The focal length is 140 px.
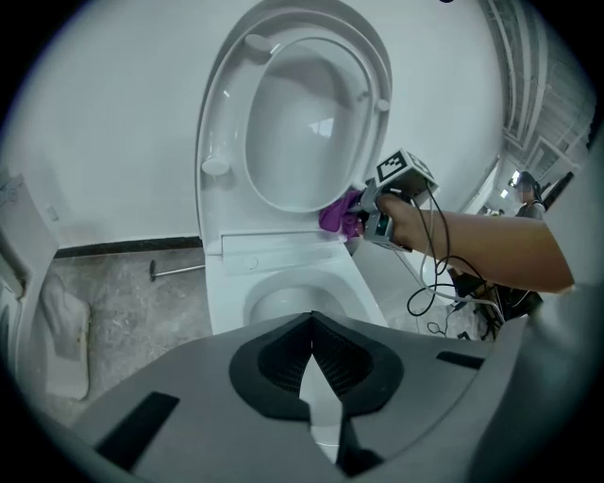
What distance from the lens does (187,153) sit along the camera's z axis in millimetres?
399

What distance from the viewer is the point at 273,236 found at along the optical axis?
13.20 inches

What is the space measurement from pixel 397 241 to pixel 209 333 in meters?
0.74

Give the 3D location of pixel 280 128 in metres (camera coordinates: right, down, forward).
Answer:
(-0.052, -0.221, 0.235)

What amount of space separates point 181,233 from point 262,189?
2.203ft

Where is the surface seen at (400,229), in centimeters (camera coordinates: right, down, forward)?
(14.9, -1.9, 20.5)

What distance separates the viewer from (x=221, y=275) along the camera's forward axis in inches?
9.38

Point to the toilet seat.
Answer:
(224,113)

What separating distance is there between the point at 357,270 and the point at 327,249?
9.8cm

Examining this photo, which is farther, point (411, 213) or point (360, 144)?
point (360, 144)

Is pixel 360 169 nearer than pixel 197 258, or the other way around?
pixel 360 169

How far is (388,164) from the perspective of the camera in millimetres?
201

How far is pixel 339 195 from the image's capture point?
0.33m

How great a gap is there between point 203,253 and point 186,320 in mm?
384

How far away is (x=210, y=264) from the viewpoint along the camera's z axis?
243 millimetres

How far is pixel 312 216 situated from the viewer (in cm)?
36.5

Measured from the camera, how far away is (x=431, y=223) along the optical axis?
0.17 metres

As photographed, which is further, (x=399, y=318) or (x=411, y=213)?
(x=399, y=318)
